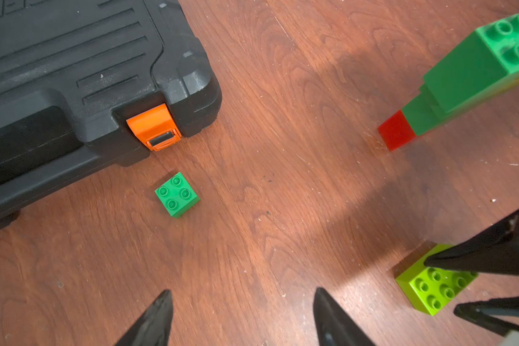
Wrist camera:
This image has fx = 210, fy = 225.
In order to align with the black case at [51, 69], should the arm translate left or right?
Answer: Left.
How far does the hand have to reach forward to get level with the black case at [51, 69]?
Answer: 134 mm.
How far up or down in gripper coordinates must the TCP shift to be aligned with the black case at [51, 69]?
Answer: Up by 87 mm.
